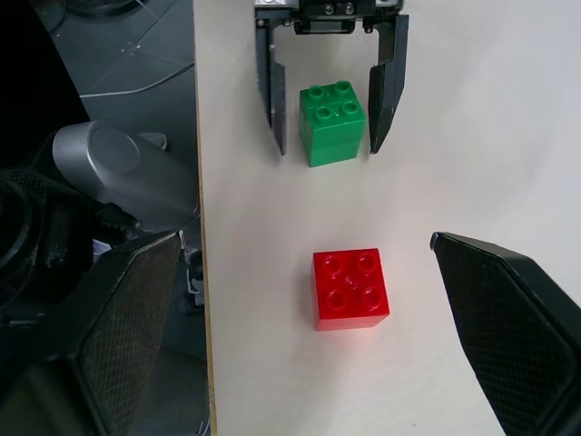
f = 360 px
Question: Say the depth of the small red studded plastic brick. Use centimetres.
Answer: 15.7

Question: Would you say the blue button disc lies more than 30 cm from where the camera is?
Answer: Can't see any blue button disc.

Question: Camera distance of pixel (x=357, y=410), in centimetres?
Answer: 16.8

